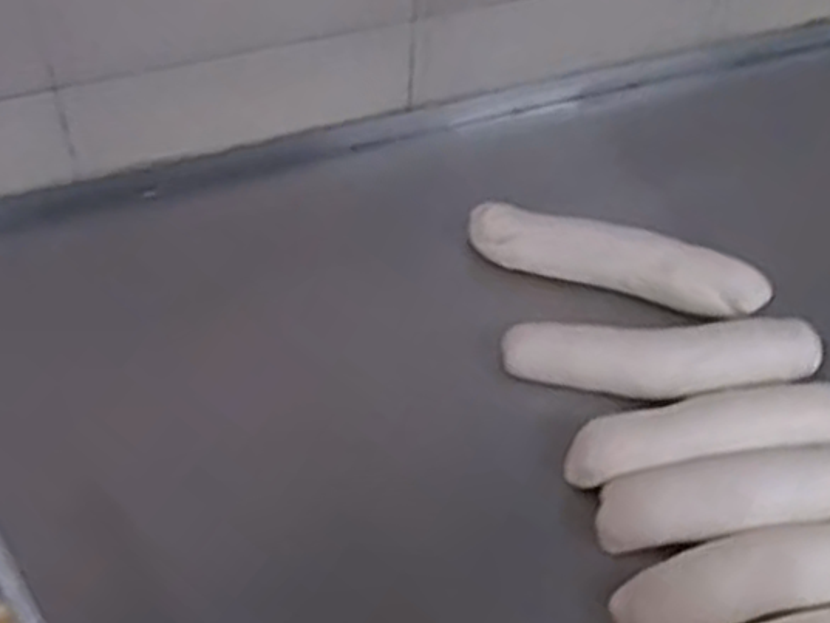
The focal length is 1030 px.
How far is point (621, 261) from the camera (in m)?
0.77
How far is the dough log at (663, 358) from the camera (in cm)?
74.2
